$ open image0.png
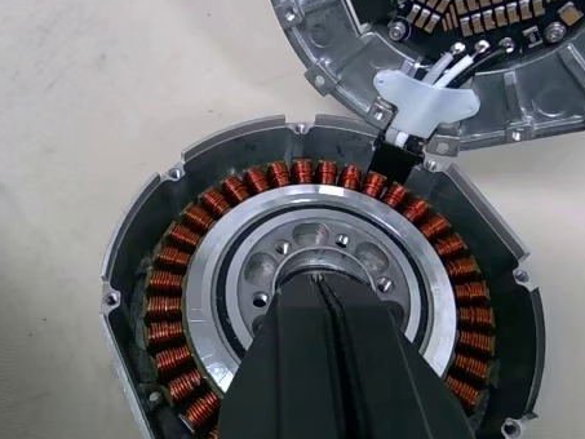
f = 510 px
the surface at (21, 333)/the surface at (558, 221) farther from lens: The surface at (558, 221).
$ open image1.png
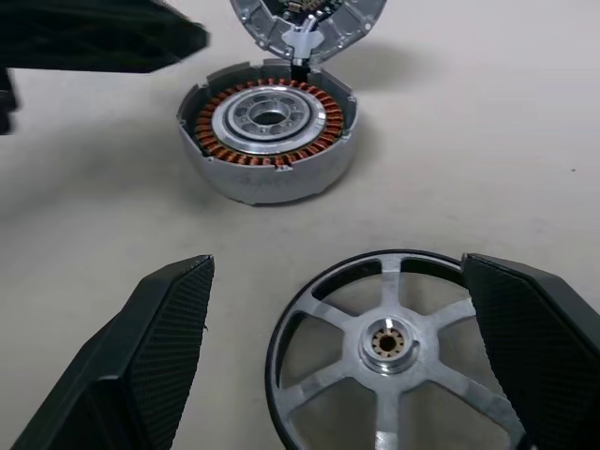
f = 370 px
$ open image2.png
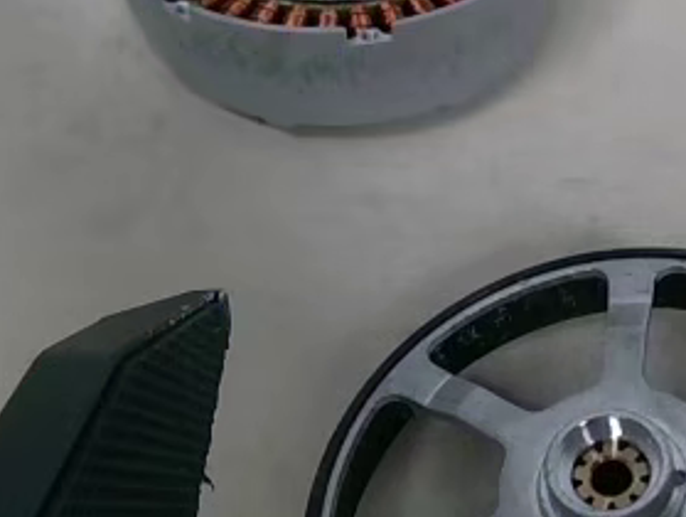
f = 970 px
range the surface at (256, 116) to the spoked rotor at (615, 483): 107 millimeters.
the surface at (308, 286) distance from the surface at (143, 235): 33 millimeters.
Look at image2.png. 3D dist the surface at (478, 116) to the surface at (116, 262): 75 millimeters.
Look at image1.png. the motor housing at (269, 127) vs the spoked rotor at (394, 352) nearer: The spoked rotor.
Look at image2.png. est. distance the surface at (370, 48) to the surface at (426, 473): 73 millimeters.
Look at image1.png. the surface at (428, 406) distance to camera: 132 millimeters.
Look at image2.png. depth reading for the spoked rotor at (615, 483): 124 millimeters.
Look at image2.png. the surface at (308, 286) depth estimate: 173 millimeters.
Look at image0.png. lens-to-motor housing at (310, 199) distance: 126 millimeters.
